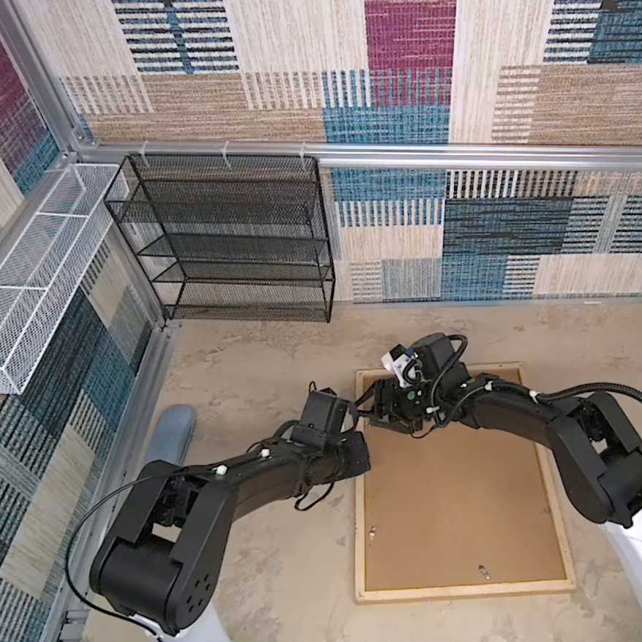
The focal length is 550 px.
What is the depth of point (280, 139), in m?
0.963
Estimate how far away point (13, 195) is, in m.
0.816
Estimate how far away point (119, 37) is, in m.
0.827
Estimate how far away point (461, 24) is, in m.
0.825
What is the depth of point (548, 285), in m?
1.250
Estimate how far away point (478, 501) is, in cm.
93.5
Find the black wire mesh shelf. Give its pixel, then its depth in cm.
(218, 238), 113.0 cm
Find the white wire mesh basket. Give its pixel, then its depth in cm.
(2, 341), 72.0 cm
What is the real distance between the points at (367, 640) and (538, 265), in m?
0.815
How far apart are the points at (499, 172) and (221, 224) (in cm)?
55.1
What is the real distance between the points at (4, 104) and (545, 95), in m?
0.821
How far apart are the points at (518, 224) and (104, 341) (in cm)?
84.0
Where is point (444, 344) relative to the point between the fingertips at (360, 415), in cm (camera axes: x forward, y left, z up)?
-14.0, -14.1, 12.5
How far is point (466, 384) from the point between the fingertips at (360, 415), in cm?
24.8
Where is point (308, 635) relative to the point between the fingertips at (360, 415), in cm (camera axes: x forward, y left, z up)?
-18.3, 6.2, -30.4
